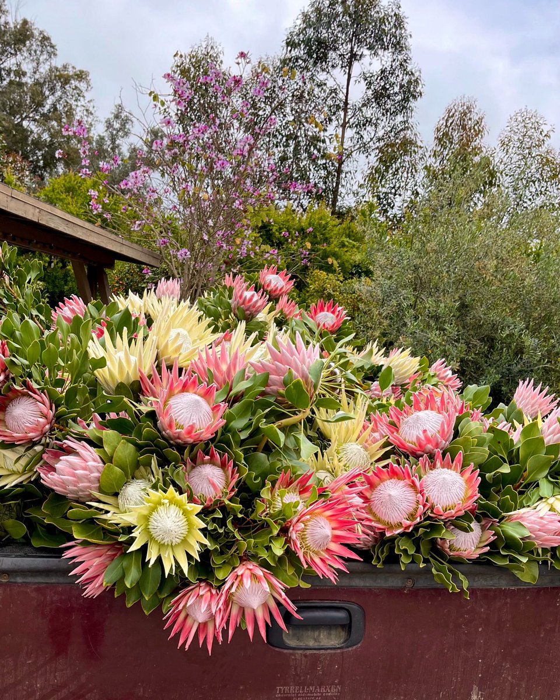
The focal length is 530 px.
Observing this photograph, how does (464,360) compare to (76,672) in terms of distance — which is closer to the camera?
(76,672)

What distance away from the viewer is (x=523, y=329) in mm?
5129

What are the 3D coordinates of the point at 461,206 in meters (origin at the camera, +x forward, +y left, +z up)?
(6.17, -2.09, 1.65)

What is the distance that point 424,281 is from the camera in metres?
5.57

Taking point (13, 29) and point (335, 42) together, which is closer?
point (335, 42)

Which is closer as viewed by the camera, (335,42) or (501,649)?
(501,649)

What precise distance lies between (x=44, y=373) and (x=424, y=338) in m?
4.55

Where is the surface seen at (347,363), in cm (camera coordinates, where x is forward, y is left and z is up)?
(129, -16, -3)

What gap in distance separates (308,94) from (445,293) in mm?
7495

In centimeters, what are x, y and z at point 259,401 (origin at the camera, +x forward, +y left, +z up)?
(99, 4, -10)

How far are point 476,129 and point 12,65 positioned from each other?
22448 millimetres

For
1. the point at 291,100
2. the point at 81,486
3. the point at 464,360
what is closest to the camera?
the point at 81,486

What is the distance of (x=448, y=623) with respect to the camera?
104 cm

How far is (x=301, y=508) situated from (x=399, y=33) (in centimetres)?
1569

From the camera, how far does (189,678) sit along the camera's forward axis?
3.20 ft

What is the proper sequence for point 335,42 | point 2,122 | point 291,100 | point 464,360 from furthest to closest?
point 2,122
point 335,42
point 291,100
point 464,360

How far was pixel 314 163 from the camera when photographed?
1376 cm

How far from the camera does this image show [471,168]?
6.53 m

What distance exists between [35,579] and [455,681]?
0.83m

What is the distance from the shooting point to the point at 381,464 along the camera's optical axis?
3.71 feet

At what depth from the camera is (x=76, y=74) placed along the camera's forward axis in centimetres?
2580

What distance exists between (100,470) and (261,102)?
817 centimetres

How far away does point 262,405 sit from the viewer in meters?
1.00
